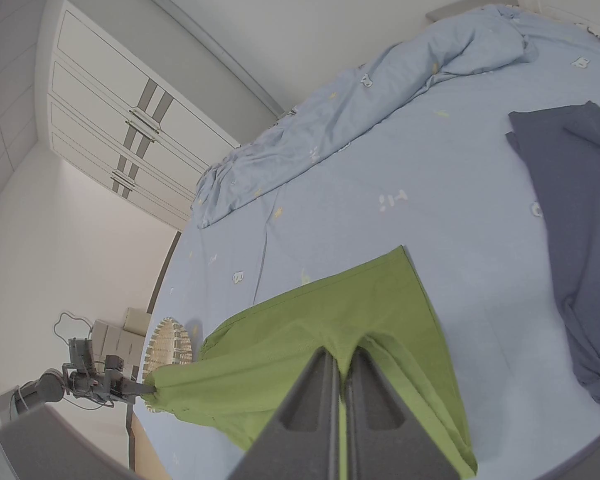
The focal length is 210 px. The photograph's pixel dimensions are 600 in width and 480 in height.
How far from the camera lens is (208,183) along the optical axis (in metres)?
1.055

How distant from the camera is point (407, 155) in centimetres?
34.3

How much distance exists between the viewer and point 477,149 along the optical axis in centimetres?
24.6

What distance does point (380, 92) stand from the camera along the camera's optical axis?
16.80 inches

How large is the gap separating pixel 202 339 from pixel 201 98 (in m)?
1.204

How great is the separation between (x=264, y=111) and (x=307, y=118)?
3.376 ft

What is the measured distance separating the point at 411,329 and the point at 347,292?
0.347 ft

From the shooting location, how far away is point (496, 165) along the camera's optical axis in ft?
0.704

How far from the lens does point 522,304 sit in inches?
5.48

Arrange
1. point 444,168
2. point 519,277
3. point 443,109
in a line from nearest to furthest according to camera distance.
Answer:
1. point 519,277
2. point 444,168
3. point 443,109

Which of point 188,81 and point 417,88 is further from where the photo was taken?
point 188,81

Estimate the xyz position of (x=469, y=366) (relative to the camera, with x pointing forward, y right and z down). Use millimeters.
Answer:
(153, 165, 130)

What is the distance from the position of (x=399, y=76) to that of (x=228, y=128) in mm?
1034

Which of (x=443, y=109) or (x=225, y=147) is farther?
(x=225, y=147)

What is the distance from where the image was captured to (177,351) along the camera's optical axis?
1.550ft

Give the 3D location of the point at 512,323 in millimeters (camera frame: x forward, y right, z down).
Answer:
(140, 207, 86)

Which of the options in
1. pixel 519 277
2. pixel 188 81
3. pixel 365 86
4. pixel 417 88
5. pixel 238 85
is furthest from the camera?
pixel 238 85

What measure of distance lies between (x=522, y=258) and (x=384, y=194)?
9.02 inches

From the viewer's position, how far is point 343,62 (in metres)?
1.100

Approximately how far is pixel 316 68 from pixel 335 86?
0.845m

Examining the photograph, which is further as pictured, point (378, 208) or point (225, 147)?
point (225, 147)

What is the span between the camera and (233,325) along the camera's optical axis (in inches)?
17.27

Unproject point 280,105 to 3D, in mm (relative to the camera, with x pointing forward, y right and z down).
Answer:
(1461, -172, -1001)
